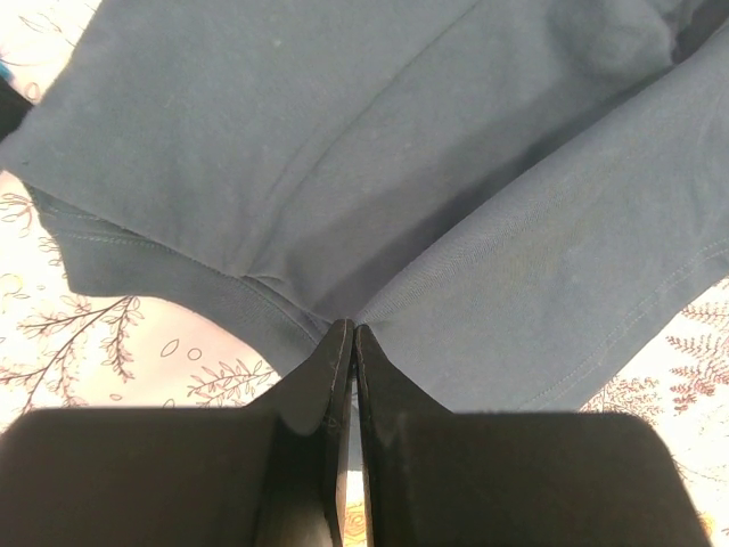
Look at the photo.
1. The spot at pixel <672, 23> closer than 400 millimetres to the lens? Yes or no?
Yes.
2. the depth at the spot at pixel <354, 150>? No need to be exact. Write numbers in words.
One hundred eighty-eight millimetres.
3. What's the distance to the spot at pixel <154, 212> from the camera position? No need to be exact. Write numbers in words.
One hundred seventy-five millimetres.
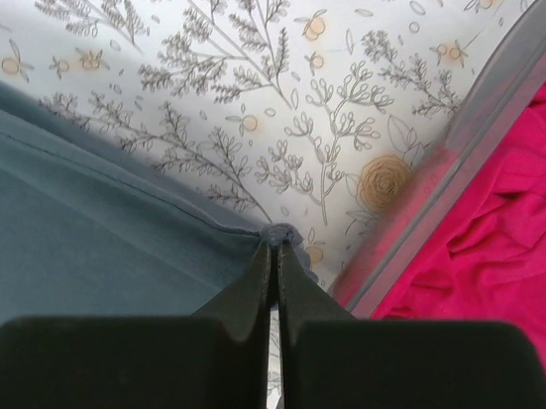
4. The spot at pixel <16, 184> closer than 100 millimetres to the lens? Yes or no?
No.
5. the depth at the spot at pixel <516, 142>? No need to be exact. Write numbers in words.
Two hundred seventeen millimetres.
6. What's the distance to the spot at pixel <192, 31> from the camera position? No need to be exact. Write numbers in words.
Two hundred twenty millimetres.
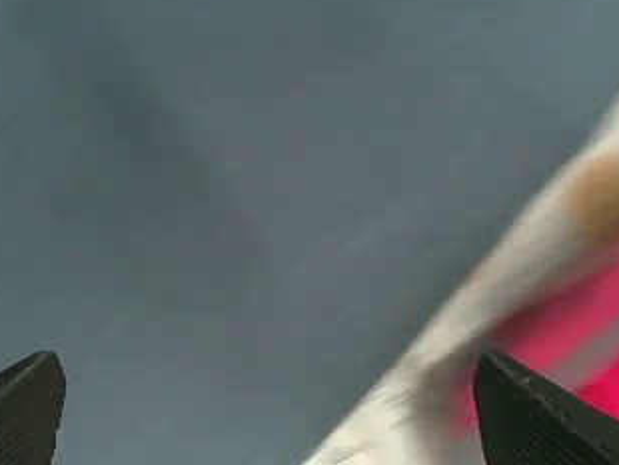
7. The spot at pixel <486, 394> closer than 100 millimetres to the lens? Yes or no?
No.
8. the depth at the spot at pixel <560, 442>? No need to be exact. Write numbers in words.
One hundred four millimetres.
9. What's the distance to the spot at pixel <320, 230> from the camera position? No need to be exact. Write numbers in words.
Two hundred eighty-five millimetres.
